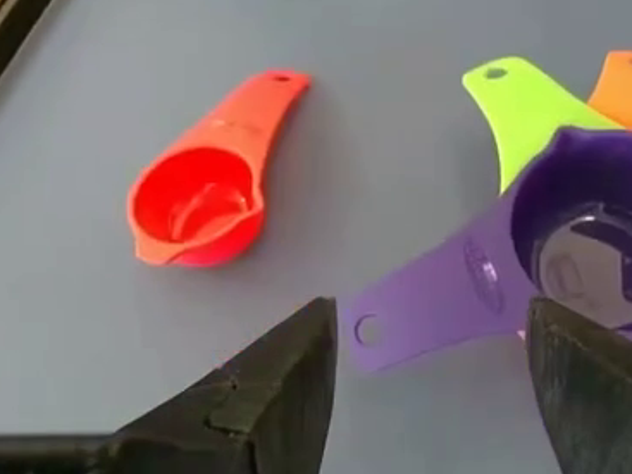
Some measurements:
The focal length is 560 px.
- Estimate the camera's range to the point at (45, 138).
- The camera is 354 mm from the point at (45, 138).
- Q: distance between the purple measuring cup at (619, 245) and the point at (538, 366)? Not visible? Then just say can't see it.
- ~150 mm
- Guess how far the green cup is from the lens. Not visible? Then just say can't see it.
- Looks like 229 mm.
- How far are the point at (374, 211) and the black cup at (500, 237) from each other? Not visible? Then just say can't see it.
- can't see it
